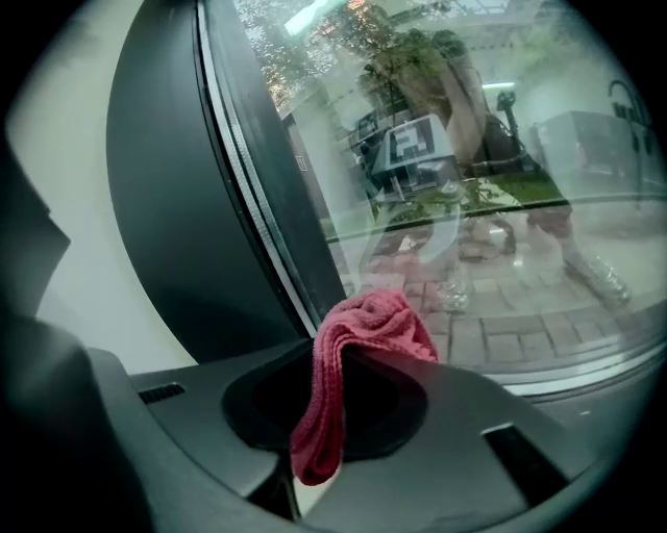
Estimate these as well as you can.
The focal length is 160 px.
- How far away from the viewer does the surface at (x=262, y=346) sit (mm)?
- 124 mm
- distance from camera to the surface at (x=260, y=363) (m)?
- 0.065 m
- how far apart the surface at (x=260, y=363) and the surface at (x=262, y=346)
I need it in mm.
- 70 mm
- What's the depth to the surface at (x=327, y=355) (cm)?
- 8.8 cm
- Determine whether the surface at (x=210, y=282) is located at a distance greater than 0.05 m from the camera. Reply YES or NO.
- YES
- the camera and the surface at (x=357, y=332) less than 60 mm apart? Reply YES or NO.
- NO
